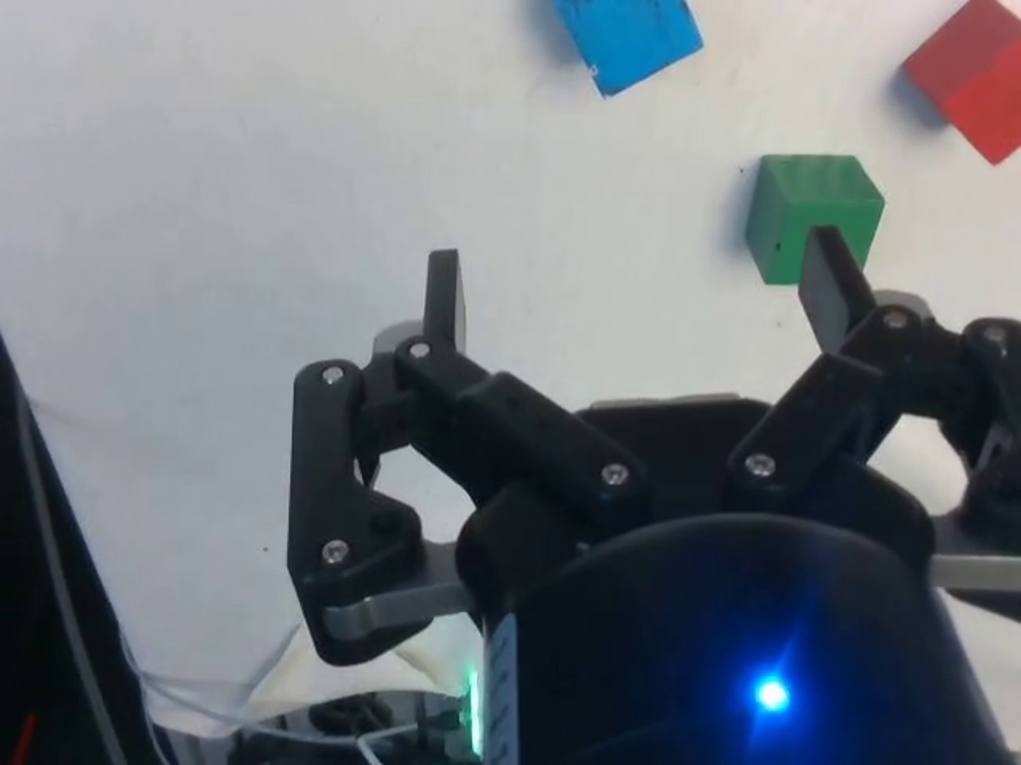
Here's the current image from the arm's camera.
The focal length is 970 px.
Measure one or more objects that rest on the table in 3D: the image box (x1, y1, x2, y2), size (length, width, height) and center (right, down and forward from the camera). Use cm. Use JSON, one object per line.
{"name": "green cube", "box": [747, 155, 885, 284], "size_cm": [5.2, 4.8, 5.0], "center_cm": [15.4, -8.7, 50.6]}

